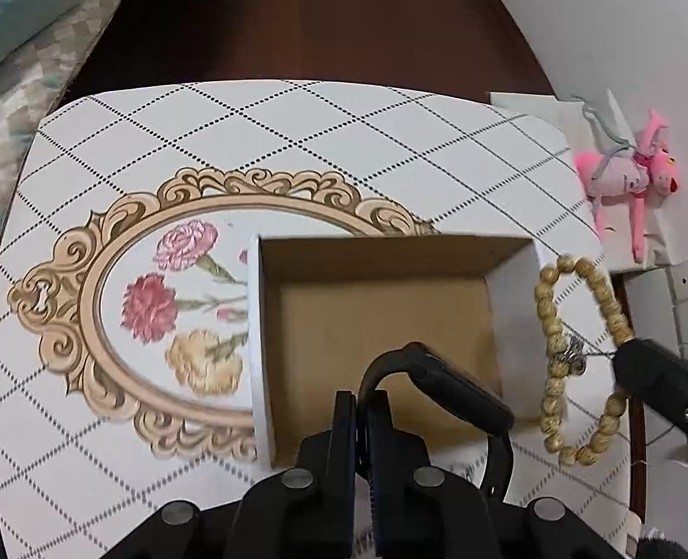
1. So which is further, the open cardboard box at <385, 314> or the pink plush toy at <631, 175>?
pink plush toy
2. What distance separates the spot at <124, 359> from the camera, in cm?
23.0
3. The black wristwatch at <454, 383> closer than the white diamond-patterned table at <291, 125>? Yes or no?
yes
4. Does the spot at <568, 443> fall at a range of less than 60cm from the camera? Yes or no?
yes
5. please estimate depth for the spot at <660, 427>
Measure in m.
0.614
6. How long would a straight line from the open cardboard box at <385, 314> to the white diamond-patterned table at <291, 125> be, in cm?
17.5
